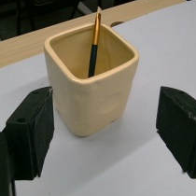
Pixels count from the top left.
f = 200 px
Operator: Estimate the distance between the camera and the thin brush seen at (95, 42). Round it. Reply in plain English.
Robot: Looking through the camera, the thin brush seen at (95, 42) is about 9 inches away.
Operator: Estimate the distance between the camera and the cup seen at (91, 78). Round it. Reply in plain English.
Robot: Looking through the camera, the cup seen at (91, 78) is about 7 inches away.
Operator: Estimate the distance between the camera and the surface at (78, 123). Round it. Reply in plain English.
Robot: Looking through the camera, the surface at (78, 123) is about 9 inches away.
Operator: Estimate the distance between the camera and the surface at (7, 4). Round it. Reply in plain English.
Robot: Looking through the camera, the surface at (7, 4) is about 67 inches away.
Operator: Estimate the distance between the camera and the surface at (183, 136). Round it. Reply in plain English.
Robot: Looking through the camera, the surface at (183, 136) is about 3 inches away.
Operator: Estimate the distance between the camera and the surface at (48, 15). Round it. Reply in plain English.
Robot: Looking through the camera, the surface at (48, 15) is about 63 inches away.
